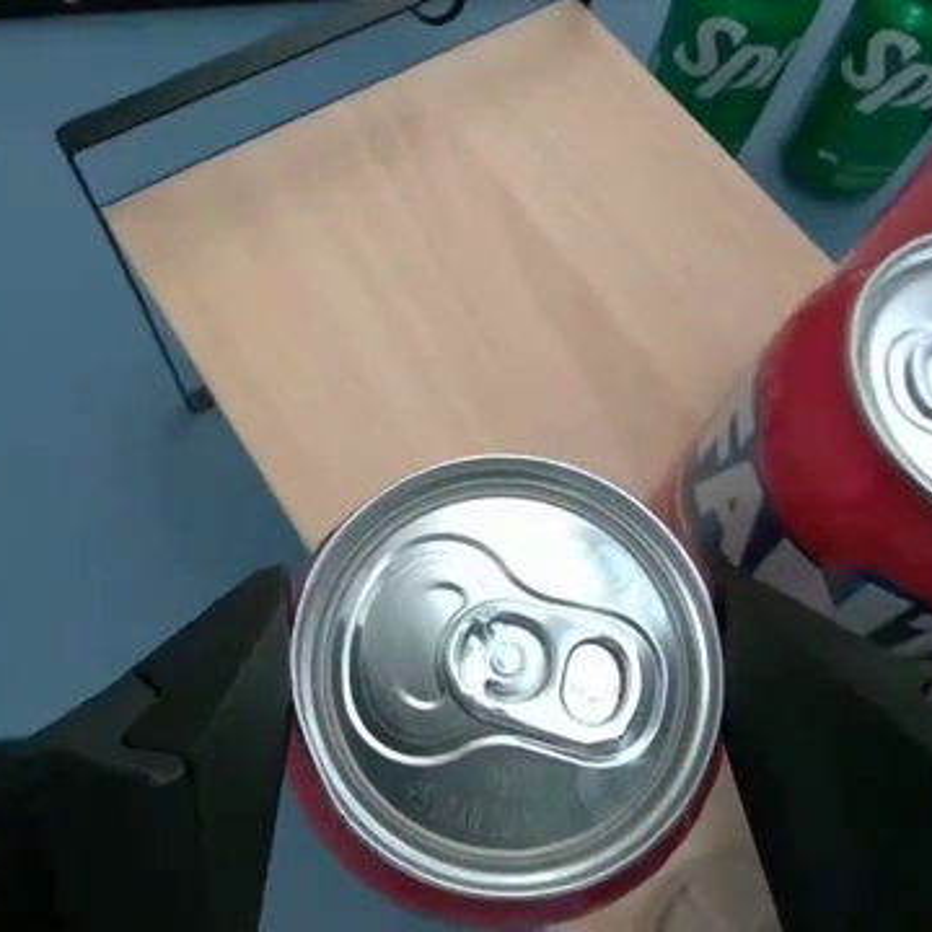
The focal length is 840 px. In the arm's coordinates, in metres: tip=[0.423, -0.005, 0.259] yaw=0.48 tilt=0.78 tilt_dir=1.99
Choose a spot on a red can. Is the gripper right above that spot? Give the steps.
Red can: at (506, 658)
Spot straight below the gripper: (511, 611)
Offset right in the picture ≈ -0.003 m
Offset up in the picture ≈ -0.008 m
Picture right, in the arm's axes = (cos(yaw), sin(yaw)) = (cos(0.48), sin(0.48)) = (0.887, 0.462)
Picture up, in the arm's axes = (-sin(yaw), cos(yaw)) = (-0.462, 0.887)
Move = offset right · picture right + offset up · picture up = -0.003 · (0.887, 0.462) + (-0.008) · (-0.462, 0.887) = (0.001, -0.008) m
Target = tip + move = (0.423, -0.005) + (0.001, -0.008) = (0.424, -0.013) m
Length of the move = √(0.001² + (-0.008)²) = 0.008 m
Lined up (within 0.02 m)? 0.008 < 0.02, so yes
